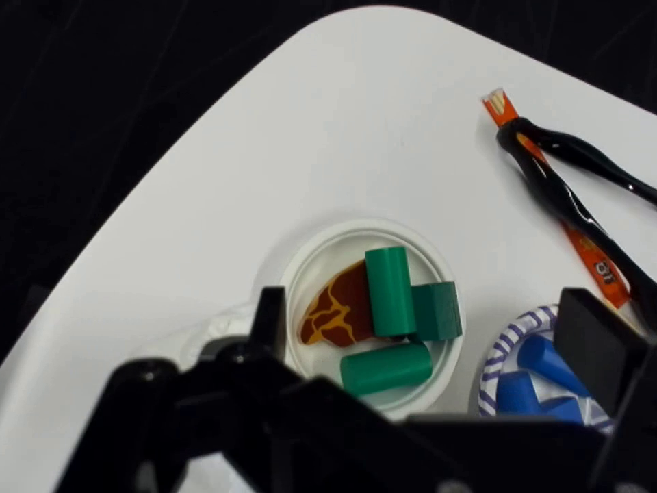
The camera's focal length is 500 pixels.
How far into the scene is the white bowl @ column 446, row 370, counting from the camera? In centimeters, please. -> about 37.2 cm
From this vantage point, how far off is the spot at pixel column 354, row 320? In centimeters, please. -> about 36.1 cm
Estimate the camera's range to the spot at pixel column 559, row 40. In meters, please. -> about 1.647 m
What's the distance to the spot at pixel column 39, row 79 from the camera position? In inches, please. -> about 41.7 in
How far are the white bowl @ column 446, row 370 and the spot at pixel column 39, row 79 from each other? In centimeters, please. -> about 107.7 cm
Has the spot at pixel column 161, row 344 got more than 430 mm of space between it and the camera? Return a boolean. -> false
